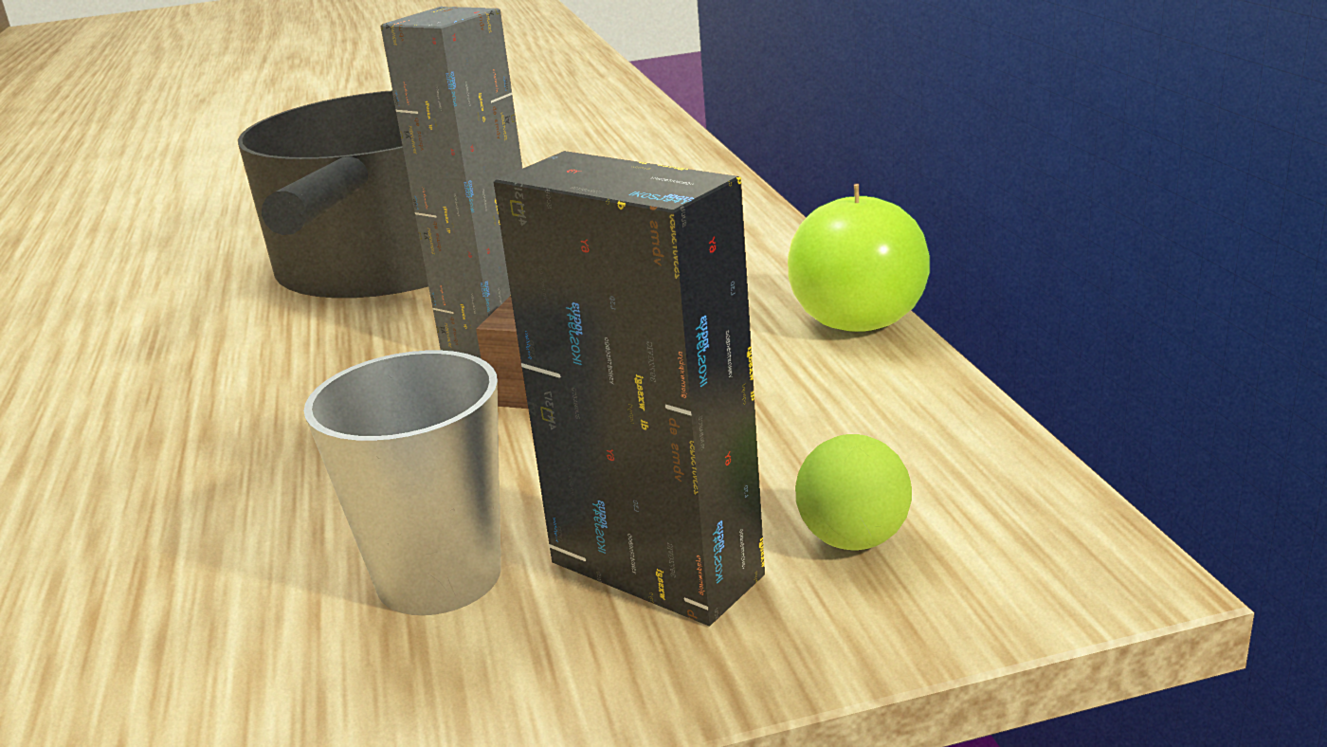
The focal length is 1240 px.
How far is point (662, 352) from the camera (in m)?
0.43
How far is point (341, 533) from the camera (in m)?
0.56
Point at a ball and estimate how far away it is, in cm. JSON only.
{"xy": [853, 492], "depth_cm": 48.3}
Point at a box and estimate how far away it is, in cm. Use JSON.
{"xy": [639, 373], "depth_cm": 43.9}
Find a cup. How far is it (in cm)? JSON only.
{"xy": [416, 478], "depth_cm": 45.8}
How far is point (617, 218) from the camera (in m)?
0.41
